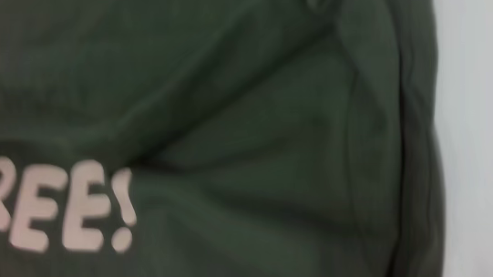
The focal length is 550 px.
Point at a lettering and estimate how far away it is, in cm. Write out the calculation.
Position in the image: (34, 210)
Edge pixels: (33, 251), (36, 164)
Apparent span = √((36 − 33)² + (251 − 164)²) = 87 px
Physical span ≈ 5.7 cm
Distance = focal length × physical span / apparent span = 550 × 5.7 / 87 = 36.0 cm
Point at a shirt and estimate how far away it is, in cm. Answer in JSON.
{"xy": [161, 34], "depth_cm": 36.2}
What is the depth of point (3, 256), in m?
0.354
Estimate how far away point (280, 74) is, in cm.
31.3
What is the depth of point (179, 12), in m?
0.362
